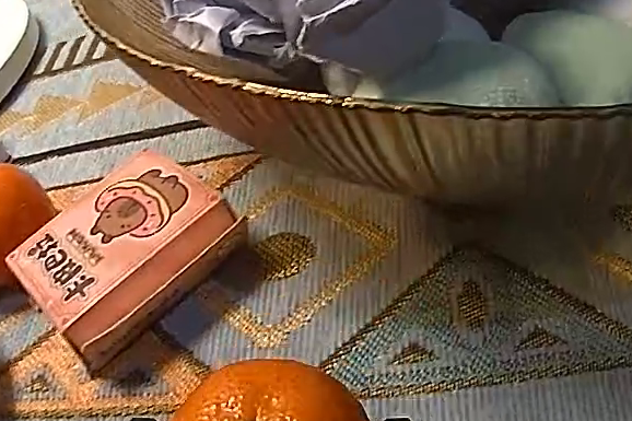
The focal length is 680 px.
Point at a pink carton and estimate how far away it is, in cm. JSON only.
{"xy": [118, 257], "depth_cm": 17.1}
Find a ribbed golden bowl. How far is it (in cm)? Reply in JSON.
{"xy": [421, 149], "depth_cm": 10.7}
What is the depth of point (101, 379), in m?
0.17
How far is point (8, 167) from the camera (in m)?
0.20
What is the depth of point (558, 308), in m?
0.15
